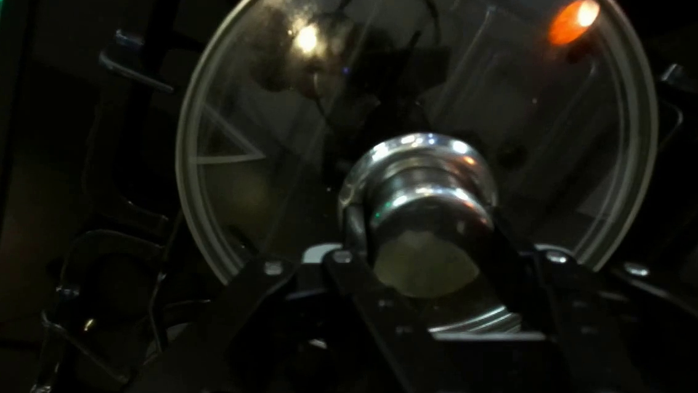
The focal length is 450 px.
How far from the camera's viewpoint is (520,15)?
0.170 metres

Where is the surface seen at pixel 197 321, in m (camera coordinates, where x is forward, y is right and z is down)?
(0.098, -0.033, 0.027)

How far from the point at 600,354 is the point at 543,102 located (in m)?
0.129

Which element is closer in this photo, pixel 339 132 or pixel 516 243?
pixel 516 243

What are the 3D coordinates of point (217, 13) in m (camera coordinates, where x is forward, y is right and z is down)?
(0.262, -0.077, -0.108)

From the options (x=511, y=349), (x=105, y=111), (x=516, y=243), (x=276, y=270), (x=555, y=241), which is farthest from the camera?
(x=105, y=111)

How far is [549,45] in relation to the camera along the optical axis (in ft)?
0.573

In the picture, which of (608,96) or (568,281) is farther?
(608,96)

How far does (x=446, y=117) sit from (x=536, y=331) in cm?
10.4

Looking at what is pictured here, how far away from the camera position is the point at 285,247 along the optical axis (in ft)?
0.702

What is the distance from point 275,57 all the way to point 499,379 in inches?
5.43

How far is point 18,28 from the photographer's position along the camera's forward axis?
0.257 meters

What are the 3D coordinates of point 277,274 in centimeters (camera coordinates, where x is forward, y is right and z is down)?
(11.6, -1.8, 2.0)

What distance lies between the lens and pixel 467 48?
18.0 cm

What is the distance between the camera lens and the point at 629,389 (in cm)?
7.3

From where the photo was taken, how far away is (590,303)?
0.327 feet

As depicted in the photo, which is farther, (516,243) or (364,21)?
(364,21)

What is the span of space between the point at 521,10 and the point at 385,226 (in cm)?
9.7

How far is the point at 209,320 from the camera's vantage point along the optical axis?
0.322 ft

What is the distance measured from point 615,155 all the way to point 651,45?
4.37 inches

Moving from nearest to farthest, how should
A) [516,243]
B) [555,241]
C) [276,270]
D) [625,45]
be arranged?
1. [276,270]
2. [516,243]
3. [625,45]
4. [555,241]

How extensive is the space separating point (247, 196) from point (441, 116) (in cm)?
9.1

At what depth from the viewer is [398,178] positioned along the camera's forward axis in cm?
15.4
